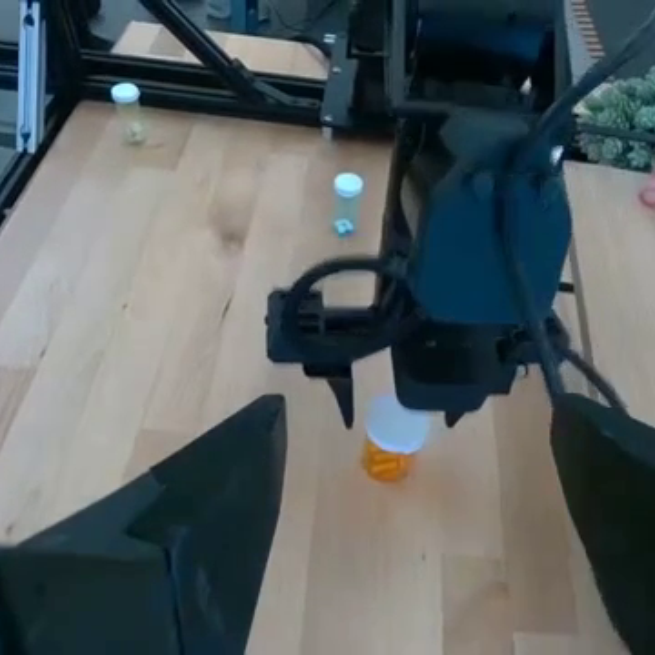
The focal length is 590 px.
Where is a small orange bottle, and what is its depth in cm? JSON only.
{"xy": [397, 424], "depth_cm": 40.5}
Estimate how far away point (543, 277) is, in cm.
23.6
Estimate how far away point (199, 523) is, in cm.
6.4
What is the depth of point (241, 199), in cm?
61.9
